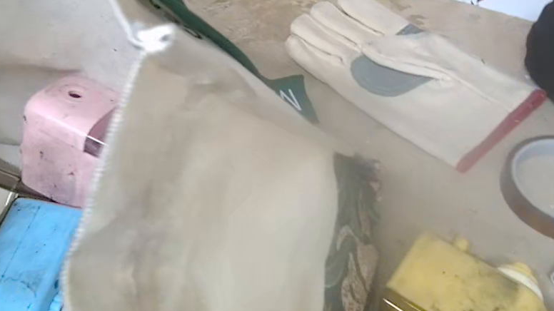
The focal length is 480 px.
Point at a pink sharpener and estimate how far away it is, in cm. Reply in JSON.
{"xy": [68, 113], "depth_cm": 29.3}
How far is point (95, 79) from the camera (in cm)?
32.4
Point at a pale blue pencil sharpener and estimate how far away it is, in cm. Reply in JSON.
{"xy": [1, 306], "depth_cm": 26.2}
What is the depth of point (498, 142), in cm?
41.0
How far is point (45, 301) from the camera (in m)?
0.268
